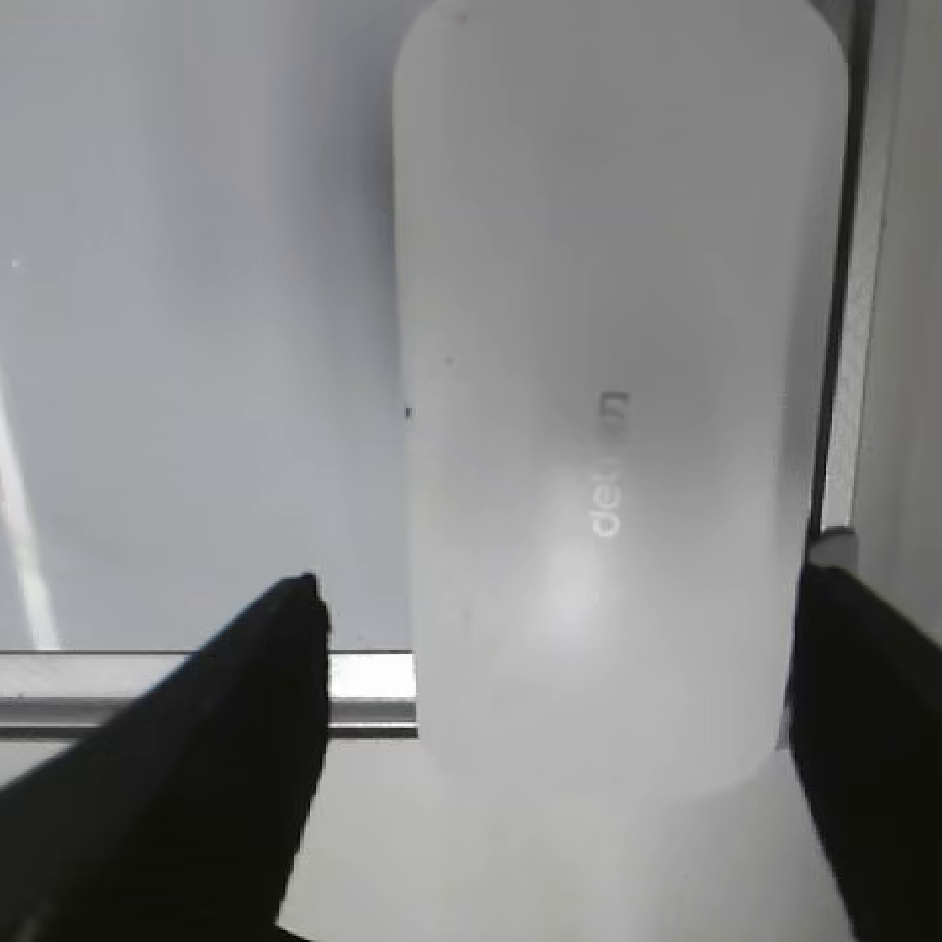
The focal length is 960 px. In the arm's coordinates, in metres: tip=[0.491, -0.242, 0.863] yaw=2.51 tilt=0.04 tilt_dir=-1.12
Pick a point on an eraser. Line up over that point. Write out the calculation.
Eraser: pixel (601, 393)
Going straight down, the gripper lands at: (560, 498)
Offset right in the picture ~ 0.006 m
Offset up in the picture ~ 0.018 m
Picture right, in the arm's axes = (cos(yaw), sin(yaw)) = (cos(2.51), sin(2.51)) = (-0.807, 0.590)
Picture up, in the arm's axes = (-sin(yaw), cos(yaw)) = (-0.590, -0.807)
Move = offset right * picture right + offset up * picture up = 0.006 * (-0.807, 0.590) + 0.018 * (-0.590, -0.807) = (-0.015, -0.011) m
Goal = tip + move = (0.491, -0.242) + (-0.015, -0.011) = (0.476, -0.253) m
Length of the move = sqrt((-0.015)**2 + (-0.011)**2) = 0.019 m
Lined up before the move (within 0.02 m)? 0.019 < 0.02, so yes
